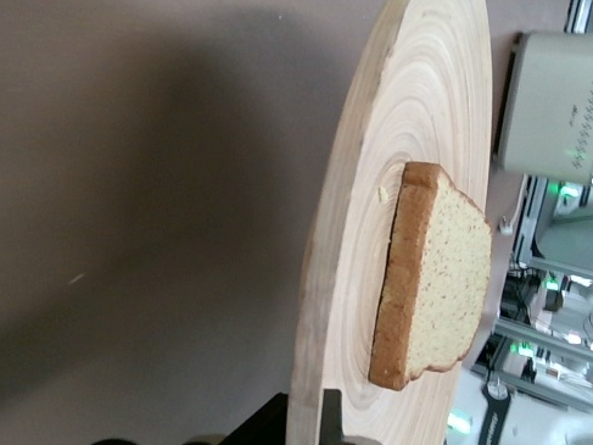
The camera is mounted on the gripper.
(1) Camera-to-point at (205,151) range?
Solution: 10.4 inches
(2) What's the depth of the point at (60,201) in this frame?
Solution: 8.1 inches
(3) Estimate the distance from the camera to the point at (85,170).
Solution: 8.3 inches
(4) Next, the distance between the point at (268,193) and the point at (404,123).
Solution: 5.3 inches
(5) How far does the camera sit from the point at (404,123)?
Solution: 8.2 inches
